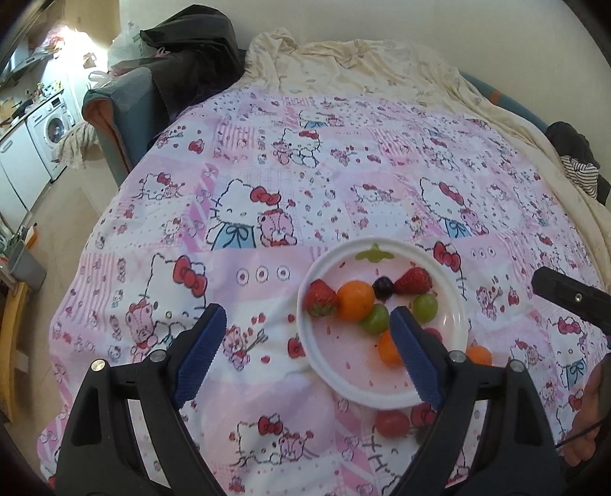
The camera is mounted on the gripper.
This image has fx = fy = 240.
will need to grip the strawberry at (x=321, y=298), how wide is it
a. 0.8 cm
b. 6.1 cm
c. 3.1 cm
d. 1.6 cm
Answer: c
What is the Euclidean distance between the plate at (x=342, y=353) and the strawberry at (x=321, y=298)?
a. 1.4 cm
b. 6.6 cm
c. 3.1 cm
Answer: b
